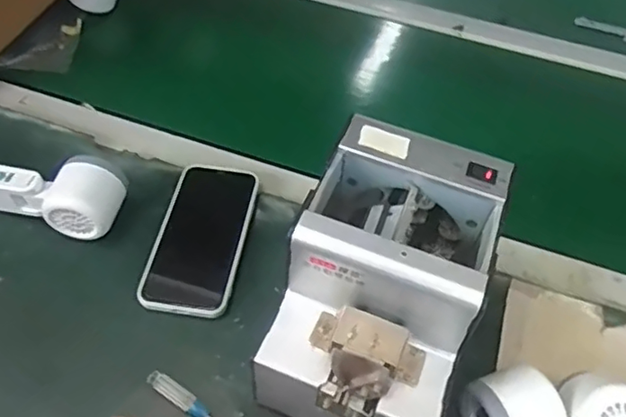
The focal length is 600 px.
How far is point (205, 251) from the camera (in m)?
0.518
